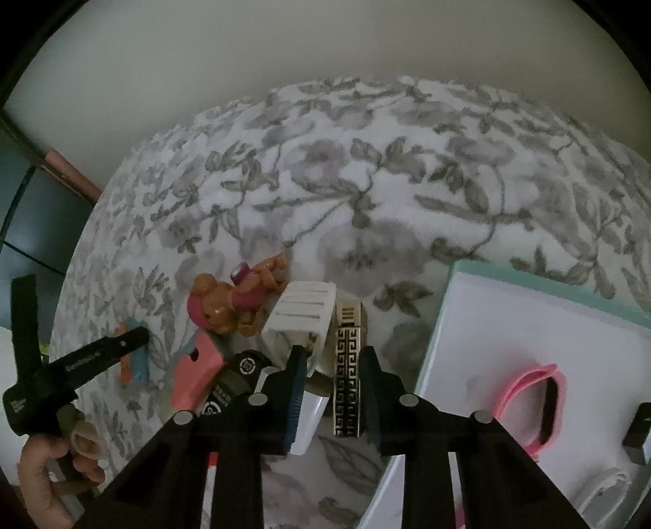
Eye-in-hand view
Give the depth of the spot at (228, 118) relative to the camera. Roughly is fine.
Approx. 32 centimeters
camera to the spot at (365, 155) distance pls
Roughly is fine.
Approx. 20 centimeters
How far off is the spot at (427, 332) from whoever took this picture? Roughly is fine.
Approx. 15 centimeters
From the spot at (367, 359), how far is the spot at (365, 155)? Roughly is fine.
Approx. 18 centimeters
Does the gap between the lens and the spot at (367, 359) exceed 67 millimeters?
Yep
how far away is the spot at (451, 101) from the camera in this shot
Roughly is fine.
Approx. 20 centimeters
